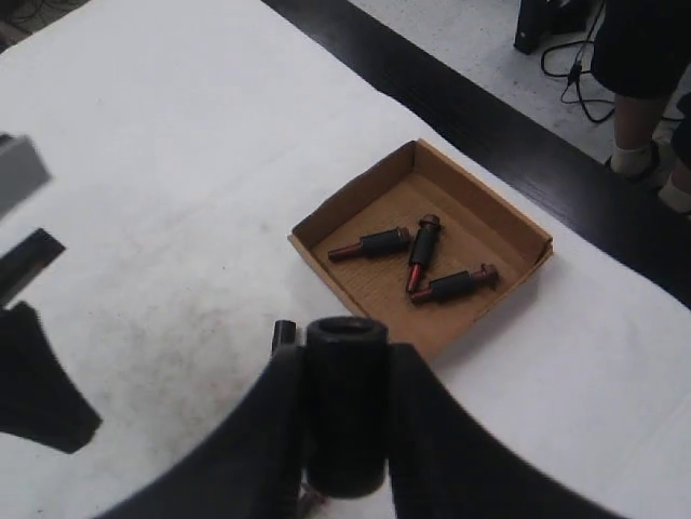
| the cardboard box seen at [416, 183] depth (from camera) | 0.505 meters |
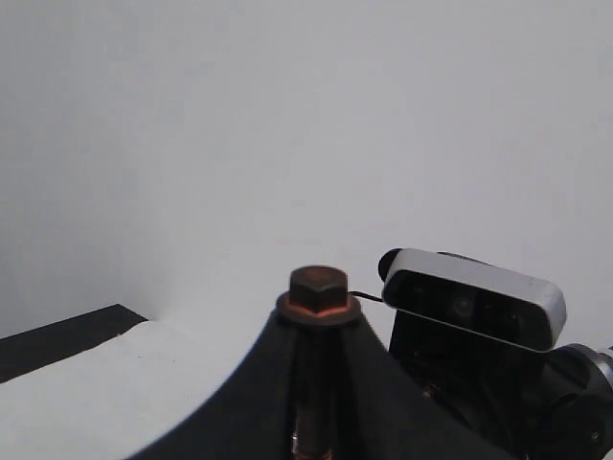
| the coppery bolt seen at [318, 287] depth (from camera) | 0.105 meters |
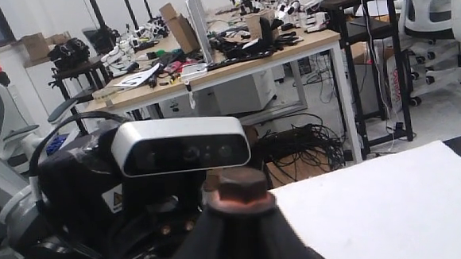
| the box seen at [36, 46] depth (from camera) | 4.274 meters |
